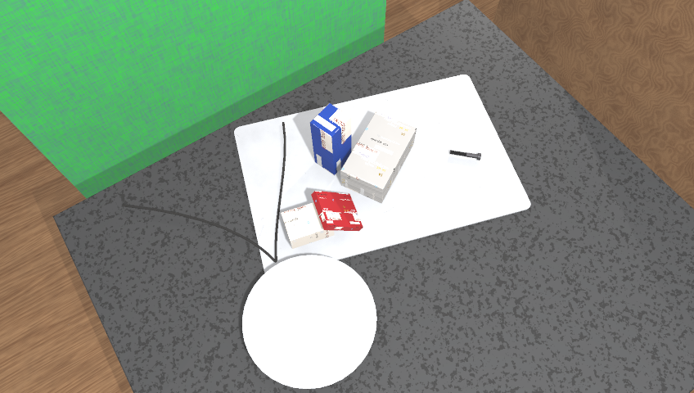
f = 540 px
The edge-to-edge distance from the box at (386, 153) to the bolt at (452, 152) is 6.4 cm.
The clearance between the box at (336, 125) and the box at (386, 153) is 1.0 cm.
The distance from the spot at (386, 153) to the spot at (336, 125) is 10.6 cm.
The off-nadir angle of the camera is 27 deg.
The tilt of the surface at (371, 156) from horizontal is 0 deg.
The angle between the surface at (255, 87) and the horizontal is 90 deg.
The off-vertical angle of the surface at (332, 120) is 90 deg.
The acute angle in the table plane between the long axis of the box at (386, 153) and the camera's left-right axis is 63 deg.
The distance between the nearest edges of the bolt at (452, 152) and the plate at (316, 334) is 27.7 cm.
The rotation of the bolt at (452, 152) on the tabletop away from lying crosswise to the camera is 11 deg.
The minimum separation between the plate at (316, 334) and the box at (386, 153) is 13.0 cm.
